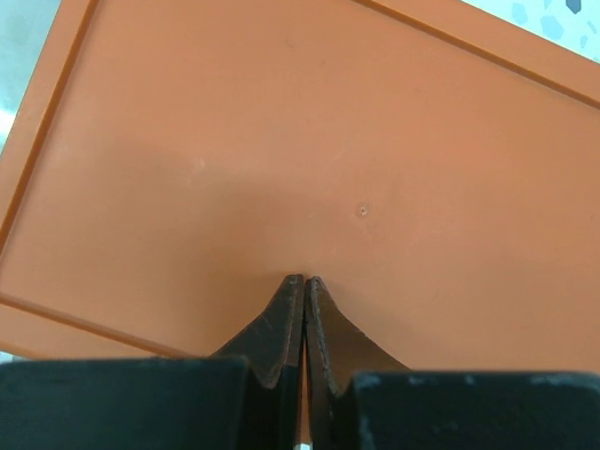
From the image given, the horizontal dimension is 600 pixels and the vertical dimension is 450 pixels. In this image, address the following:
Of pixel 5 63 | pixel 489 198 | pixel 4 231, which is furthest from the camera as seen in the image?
pixel 5 63

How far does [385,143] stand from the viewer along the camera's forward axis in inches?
6.12

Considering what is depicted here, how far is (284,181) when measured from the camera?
0.497ft

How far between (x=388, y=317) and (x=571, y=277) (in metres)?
0.07

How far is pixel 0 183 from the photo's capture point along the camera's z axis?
13.8cm

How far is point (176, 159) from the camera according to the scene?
147mm

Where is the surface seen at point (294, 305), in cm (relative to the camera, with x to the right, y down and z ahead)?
(-0.1, 2.0, 11.4)

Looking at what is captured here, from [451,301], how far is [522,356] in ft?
0.11

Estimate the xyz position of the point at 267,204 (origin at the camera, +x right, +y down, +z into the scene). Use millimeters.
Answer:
(-11, -7, 151)

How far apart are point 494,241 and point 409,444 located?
0.475ft

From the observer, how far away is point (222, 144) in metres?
0.15

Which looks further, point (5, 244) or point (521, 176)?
point (521, 176)

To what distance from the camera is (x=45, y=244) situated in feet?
0.47

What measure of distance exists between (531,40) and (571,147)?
0.135 ft

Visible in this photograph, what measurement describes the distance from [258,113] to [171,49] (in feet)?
0.11

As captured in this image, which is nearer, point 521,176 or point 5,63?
point 521,176

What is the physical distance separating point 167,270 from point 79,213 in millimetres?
33

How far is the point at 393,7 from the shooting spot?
15.3 cm

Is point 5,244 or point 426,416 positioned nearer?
point 426,416

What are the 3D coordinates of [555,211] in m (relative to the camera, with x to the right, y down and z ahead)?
(0.094, -0.005, 0.163)

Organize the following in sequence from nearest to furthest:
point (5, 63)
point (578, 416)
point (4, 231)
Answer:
point (578, 416) → point (4, 231) → point (5, 63)

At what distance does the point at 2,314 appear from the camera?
138mm

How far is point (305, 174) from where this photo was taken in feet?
0.50
